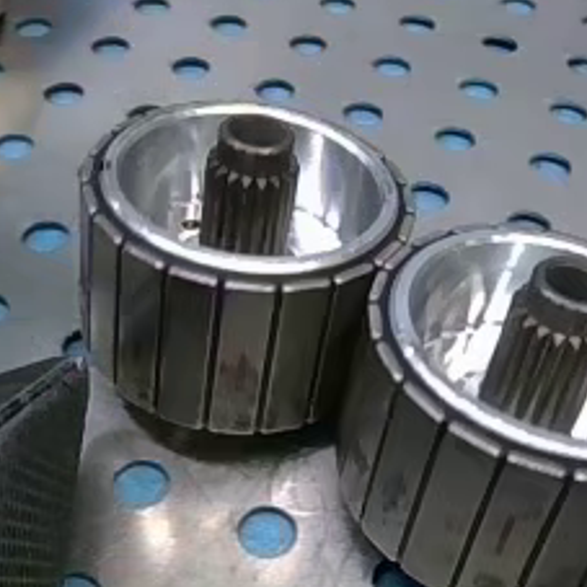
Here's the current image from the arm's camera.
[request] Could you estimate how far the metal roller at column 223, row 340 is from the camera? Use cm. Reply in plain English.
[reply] Looking through the camera, the metal roller at column 223, row 340 is about 10.1 cm away.
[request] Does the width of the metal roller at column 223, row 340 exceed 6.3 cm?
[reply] no
